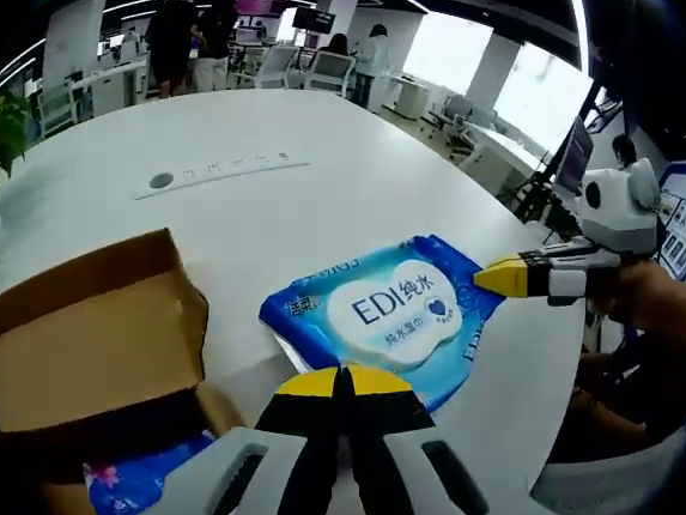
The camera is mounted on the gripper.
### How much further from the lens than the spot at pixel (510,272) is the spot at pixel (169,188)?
0.123 metres

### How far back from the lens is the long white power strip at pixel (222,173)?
0.339 metres

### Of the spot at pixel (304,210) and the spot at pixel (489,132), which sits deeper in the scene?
the spot at pixel (489,132)

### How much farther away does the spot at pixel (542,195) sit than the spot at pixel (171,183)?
0.272 metres

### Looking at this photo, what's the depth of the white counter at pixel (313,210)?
0.329 metres

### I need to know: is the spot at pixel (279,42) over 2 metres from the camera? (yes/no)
yes

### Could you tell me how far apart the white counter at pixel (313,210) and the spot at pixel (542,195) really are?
0.691 metres

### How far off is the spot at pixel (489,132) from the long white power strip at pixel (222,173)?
2.299 metres

